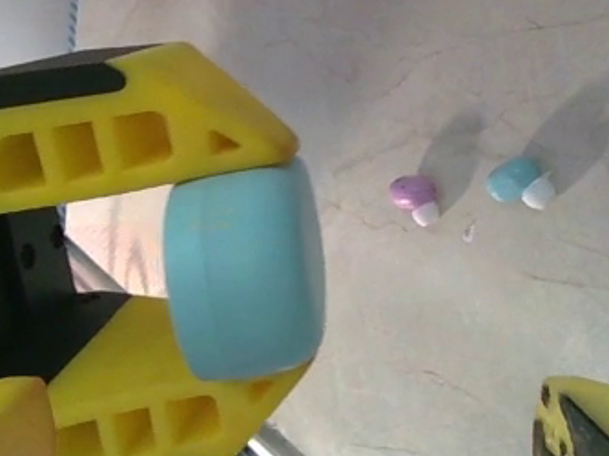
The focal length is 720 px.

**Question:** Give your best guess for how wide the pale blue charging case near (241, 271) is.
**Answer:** Approx. 3.0 cm.

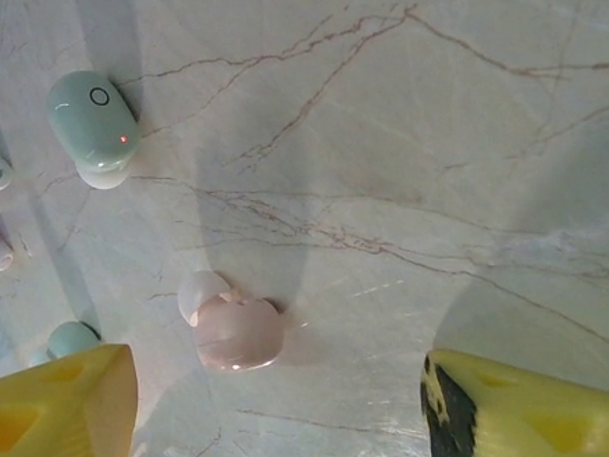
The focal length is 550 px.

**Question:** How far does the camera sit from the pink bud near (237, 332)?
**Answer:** Approx. 10.9 cm.

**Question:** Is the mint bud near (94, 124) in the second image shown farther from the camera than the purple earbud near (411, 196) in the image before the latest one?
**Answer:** No.

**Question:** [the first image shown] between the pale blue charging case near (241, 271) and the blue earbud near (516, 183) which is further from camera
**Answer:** The blue earbud.

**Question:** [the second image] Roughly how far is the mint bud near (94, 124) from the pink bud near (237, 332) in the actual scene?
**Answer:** Approx. 5.1 cm.

